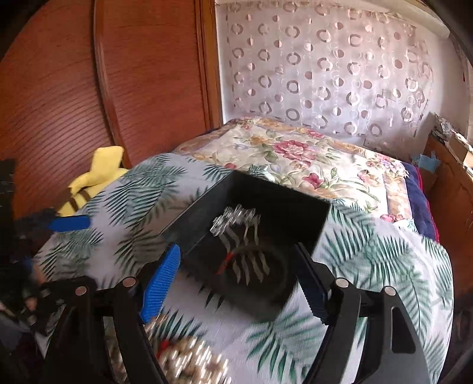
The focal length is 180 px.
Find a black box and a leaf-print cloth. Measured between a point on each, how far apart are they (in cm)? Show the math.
Black box: pixel (293, 216), depth ≈ 20.4 cm
Leaf-print cloth: pixel (365, 250), depth ≈ 18.5 cm
Gap across the image ≈ 11.1 cm
Depth gap = 20.4 − 18.5 = 1.9 cm
Distance = √(gap across the image² + depth gap²) = √(11.1² + 1.9²) = 11.3 cm
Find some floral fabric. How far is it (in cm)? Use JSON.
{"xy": [309, 162], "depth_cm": 88.2}
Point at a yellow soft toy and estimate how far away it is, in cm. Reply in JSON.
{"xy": [104, 171], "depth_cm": 50.1}
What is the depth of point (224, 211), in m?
0.23
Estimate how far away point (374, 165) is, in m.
0.85
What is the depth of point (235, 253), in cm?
20.1
